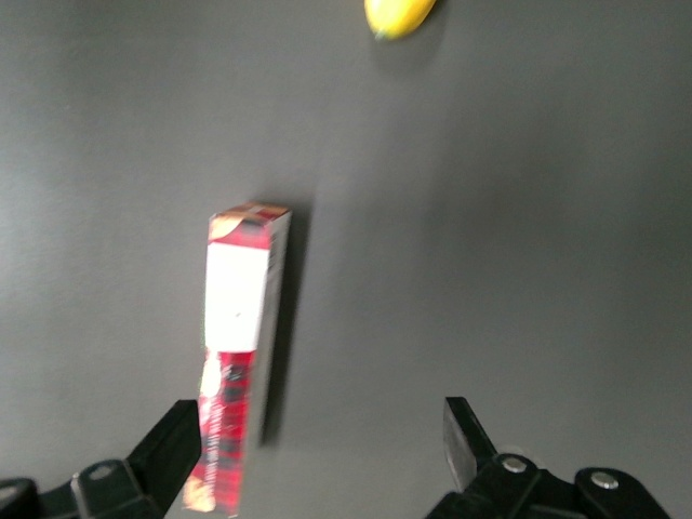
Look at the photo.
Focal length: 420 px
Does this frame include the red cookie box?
Yes.
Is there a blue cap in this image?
No.
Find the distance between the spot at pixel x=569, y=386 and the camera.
0.390 m.
